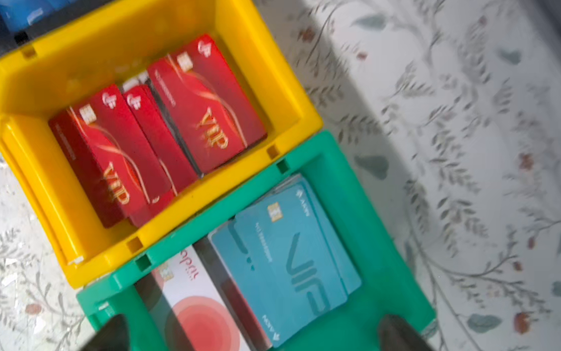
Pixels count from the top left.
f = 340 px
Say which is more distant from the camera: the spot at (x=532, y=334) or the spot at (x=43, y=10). the spot at (x=532, y=334)
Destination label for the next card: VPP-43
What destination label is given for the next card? VPP-43
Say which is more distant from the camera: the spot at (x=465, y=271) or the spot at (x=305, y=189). the spot at (x=465, y=271)
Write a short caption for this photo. Cards in two colourful bins on a floral surface
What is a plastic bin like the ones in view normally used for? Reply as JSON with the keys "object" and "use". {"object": "plastic bin", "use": "storing and organising small items"}
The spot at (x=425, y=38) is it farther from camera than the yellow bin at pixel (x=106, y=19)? yes
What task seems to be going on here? Sorting cards into bins
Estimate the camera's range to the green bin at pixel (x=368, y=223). about 20.2 cm
